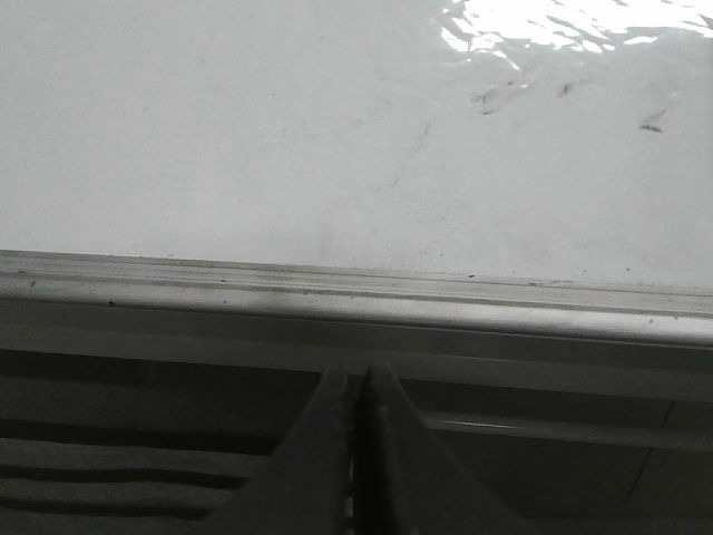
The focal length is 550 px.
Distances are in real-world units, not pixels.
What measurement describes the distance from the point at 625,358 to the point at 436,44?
0.137 m

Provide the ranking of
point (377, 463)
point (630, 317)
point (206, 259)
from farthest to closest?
point (206, 259), point (630, 317), point (377, 463)

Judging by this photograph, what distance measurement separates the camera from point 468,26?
217 mm

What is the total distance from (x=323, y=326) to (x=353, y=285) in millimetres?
21

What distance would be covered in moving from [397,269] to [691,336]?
0.105 metres

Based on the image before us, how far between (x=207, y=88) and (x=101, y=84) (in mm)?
46

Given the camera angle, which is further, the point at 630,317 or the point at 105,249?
the point at 105,249

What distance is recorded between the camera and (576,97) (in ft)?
0.686

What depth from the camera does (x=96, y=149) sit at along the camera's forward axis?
0.228 metres

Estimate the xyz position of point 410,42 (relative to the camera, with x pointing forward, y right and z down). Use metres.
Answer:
(0.219, 0.021, -0.080)

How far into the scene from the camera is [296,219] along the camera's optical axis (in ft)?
0.708

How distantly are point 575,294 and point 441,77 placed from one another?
0.318ft

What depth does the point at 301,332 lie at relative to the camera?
202 millimetres

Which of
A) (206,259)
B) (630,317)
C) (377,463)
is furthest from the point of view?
(206,259)

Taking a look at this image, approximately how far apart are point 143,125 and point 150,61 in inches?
1.07

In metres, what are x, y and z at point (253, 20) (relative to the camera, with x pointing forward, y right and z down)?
(0.227, -0.043, -0.092)

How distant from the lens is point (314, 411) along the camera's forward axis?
9.0 centimetres

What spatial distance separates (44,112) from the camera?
232 mm

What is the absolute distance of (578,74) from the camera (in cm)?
21.0

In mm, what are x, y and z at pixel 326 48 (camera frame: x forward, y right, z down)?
(222, -12, -79)

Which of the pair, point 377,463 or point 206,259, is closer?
point 377,463

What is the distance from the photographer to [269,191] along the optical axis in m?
0.218
